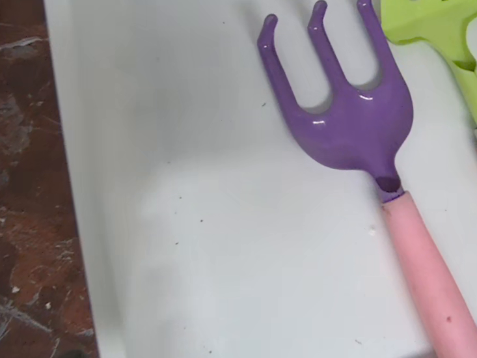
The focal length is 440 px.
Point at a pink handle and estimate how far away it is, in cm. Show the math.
Location: (448, 321)
Edges: (416, 310), (459, 290)
Span in pixels = sqrt((459 - 416)^2 + (310 - 290)^2) = 47 px
Physical span: about 2.3 cm
Distance = focal length * physical span / span in pixels = 440 * 2.3 / 47 = 21.5 cm
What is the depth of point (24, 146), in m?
0.21
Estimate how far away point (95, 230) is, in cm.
14.2
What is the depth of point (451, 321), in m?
0.22
